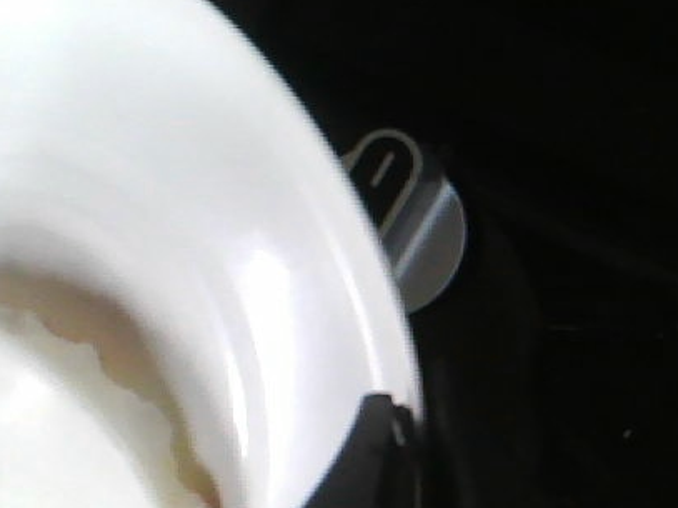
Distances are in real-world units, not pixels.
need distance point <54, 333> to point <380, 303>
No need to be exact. 6 cm
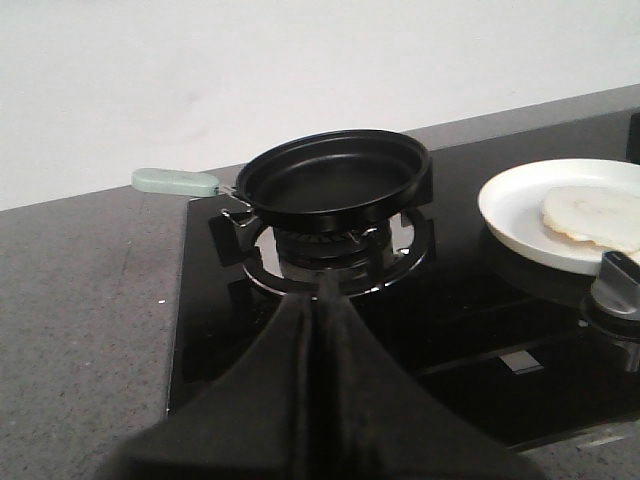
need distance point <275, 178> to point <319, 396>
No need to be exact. 38 cm
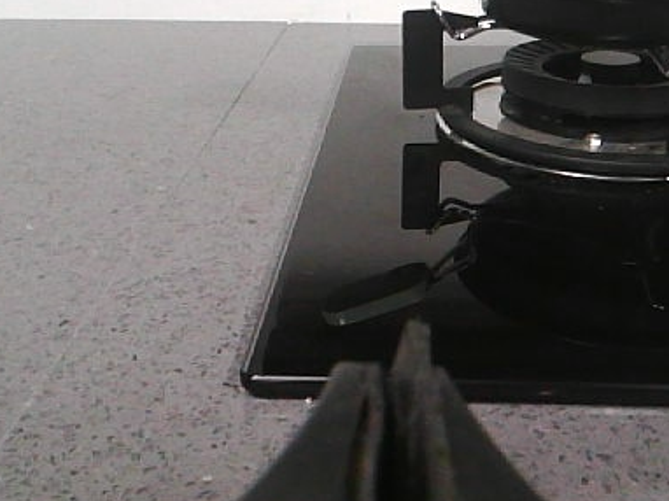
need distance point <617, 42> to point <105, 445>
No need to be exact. 25 cm
